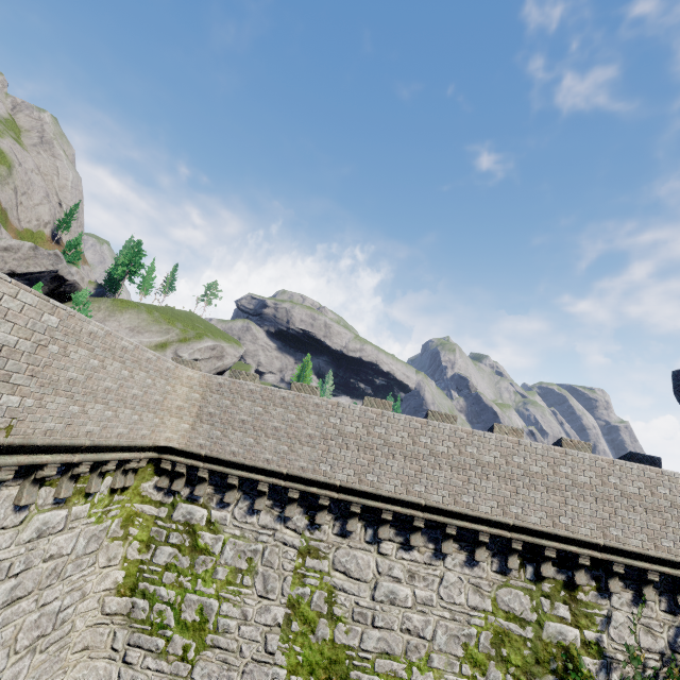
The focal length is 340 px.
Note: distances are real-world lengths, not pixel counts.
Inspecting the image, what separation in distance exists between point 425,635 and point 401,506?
11.7 ft

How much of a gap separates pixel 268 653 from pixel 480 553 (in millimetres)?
6905

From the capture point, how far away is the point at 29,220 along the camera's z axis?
60.8 meters

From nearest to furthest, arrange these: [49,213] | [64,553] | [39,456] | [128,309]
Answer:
[39,456] < [64,553] < [128,309] < [49,213]

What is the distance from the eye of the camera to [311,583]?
10336mm

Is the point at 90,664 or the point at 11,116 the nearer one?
the point at 90,664

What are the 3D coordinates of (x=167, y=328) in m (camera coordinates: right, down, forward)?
(-25.25, -1.63, 49.72)

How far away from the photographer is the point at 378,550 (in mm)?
10602

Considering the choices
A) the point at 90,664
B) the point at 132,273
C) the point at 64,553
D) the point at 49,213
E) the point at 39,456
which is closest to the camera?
the point at 39,456

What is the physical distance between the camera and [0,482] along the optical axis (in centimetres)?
644

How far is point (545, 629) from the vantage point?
9.99 metres

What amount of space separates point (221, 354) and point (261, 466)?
47511 mm

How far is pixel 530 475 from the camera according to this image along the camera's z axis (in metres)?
10.8

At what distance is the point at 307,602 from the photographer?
1019 cm

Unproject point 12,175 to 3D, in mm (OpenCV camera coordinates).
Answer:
(-57362, -28727, 59500)

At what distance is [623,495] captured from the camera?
1062cm

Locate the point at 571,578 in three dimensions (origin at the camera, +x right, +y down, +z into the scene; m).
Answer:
(7.06, 7.28, 10.38)

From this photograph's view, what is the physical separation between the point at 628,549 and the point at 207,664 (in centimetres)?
1275

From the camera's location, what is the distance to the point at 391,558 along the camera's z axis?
10539 mm

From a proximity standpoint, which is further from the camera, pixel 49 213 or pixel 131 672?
pixel 49 213

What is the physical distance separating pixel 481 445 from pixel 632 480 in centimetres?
476

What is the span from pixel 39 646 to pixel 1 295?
8806mm

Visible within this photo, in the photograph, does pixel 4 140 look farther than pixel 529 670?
Yes
